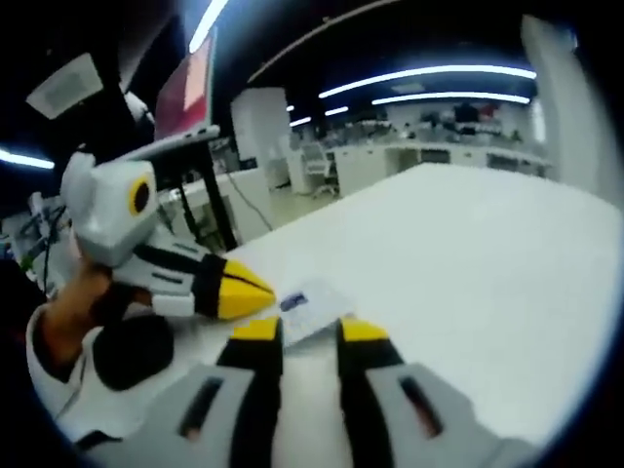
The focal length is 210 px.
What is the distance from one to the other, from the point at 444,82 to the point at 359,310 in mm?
5475

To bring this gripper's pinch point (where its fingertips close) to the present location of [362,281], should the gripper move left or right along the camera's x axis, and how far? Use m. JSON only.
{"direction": "right", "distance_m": 0.036}

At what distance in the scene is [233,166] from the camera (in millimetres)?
4269

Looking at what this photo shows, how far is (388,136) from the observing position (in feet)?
14.038

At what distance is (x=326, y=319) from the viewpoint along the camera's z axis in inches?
5.15

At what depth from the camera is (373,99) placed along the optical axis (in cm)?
414.9

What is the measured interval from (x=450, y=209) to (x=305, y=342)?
30.6 cm

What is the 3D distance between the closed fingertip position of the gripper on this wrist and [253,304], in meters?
0.065

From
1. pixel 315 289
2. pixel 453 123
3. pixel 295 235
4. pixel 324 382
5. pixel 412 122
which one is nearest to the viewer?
pixel 324 382

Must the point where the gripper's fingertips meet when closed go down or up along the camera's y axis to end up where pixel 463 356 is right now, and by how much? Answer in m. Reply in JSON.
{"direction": "down", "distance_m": 0.023}

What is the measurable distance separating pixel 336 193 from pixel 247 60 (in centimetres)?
301.2

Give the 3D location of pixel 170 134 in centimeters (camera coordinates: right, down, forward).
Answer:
(-33.4, -23.1, 36.2)

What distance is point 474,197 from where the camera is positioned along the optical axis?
0.311 meters

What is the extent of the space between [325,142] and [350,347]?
16.681ft

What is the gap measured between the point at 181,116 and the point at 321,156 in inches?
113.38

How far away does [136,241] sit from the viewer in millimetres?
121

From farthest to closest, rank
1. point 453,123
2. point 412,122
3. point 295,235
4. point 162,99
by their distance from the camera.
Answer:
1. point 412,122
2. point 453,123
3. point 162,99
4. point 295,235

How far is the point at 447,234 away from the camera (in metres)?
0.217

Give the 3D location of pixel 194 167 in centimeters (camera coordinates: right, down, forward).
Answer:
(-28.7, -15.8, 43.1)

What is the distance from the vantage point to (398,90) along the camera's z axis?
3793 mm

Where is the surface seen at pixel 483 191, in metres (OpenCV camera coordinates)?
(0.391, -0.089, 0.333)

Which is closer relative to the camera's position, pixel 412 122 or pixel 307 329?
pixel 307 329

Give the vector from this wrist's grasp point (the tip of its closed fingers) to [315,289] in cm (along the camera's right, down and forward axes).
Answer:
(-0.7, -0.8, 3.5)

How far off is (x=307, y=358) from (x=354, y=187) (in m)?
2.694

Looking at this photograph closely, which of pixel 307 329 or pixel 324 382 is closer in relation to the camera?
pixel 324 382

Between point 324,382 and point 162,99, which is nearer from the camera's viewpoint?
point 324,382

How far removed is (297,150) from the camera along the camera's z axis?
3272 millimetres
